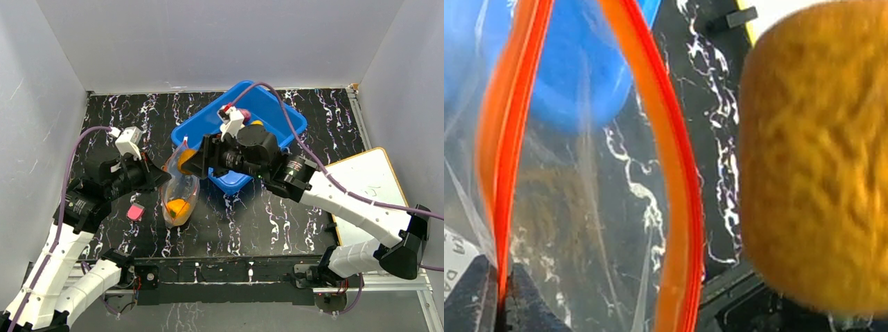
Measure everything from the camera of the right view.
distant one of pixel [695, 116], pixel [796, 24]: pixel [695, 116]
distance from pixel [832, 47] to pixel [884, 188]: 2.7 cm
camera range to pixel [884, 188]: 11.5 cm
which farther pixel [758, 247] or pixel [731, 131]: pixel [731, 131]
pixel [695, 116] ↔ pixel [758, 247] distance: 47.6 cm
